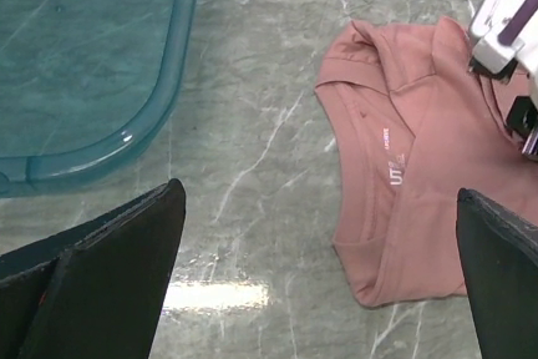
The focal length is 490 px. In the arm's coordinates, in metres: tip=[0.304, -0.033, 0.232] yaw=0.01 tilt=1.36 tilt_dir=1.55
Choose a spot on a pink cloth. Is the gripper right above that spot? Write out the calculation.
Pink cloth: pixel (421, 135)
Where the gripper would land: (278, 306)
Offset right in the image ≈ 0.109 m
Offset up in the image ≈ 0.141 m
Image right, in the arm's axes = (cos(yaw), sin(yaw)) = (cos(0.01), sin(0.01)) = (1.000, 0.010)
Image up, in the arm's axes = (-sin(yaw), cos(yaw)) = (-0.010, 1.000)
Move = offset right × image right + offset up × image up = 0.109 × (1.000, 0.010) + 0.141 × (-0.010, 1.000) = (0.108, 0.142) m
New position = tip + move = (0.304, -0.033) + (0.108, 0.142) = (0.412, 0.109) m
Length of the move = √(0.108² + 0.142²) = 0.178 m
Lined up (within 0.02 m)? 0.178 ≥ 0.02, so no
